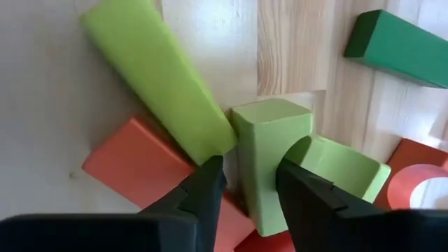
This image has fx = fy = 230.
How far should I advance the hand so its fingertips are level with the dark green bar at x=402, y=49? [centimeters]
3.1 cm.

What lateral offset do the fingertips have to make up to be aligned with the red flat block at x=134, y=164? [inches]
Left 2.0 in.

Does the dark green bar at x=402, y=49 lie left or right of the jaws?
Right.

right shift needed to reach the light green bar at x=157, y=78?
No.

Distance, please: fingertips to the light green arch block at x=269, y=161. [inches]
0.6 in.

